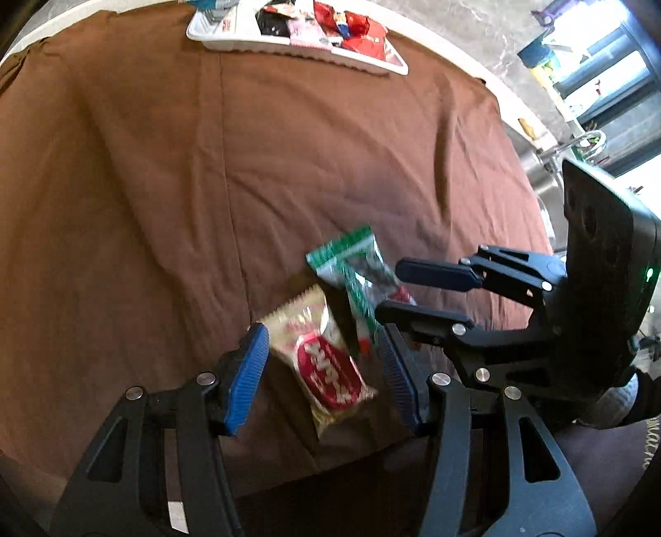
Prompt: Distance of the beige snack packet at (322, 368) relative to point (179, 104), in millimeters?
Response: Approximately 255 mm.

Prompt: Which object lies further away from the lens, point (160, 339) or point (190, 241)?
Response: Point (190, 241).

Prompt: What's the 3D distance point (310, 298) to point (175, 87), in millimeters?
Response: Approximately 245 mm.

Prompt: How much distance separates the camera from the beige snack packet at (322, 368), in millimeters?
Response: Approximately 158 mm.

Prompt: Who is nearer to the camera, point (310, 298) or point (388, 220)?
Response: Point (310, 298).

Prompt: Looking at this photo, what's the depth of point (179, 104), in millimeters?
Response: Approximately 172 mm.

Prompt: Please tell me the depth of point (175, 87) as seen from the camera. Answer in millimeters.
Response: Approximately 174 mm.

Prompt: Using depth, how far is point (388, 220) from point (190, 241), in millimeters?
Response: Approximately 169 mm.

